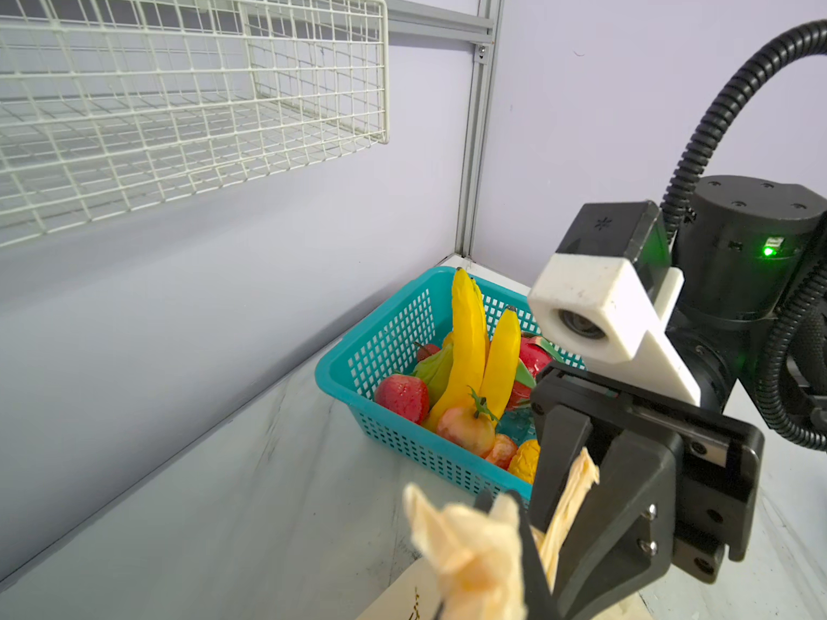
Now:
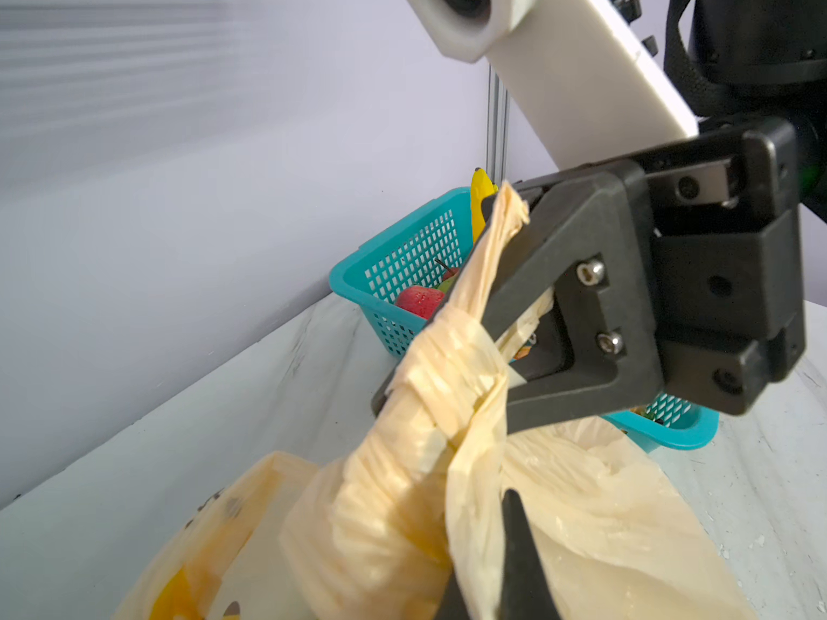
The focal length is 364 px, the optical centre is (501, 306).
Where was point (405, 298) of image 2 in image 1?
[387, 390]
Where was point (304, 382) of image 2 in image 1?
[280, 468]
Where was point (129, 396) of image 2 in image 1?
[89, 492]
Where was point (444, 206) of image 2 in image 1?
[422, 286]
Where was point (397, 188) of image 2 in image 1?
[374, 258]
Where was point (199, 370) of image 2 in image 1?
[165, 455]
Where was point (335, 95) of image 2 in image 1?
[323, 184]
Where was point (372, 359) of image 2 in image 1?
[348, 441]
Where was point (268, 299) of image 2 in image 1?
[241, 377]
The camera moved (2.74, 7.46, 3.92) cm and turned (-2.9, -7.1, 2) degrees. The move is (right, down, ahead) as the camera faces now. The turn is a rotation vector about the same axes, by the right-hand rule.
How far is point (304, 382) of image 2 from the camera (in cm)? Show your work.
Same point in image 1: (280, 468)
Lens distortion: small, but non-square pixels can throw off triangulation
Depth by eye ≈ 38.4 cm
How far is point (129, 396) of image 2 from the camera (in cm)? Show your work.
Same point in image 1: (89, 492)
Lens distortion: small, but non-square pixels can throw off triangulation
Depth by eye ≈ 34.9 cm
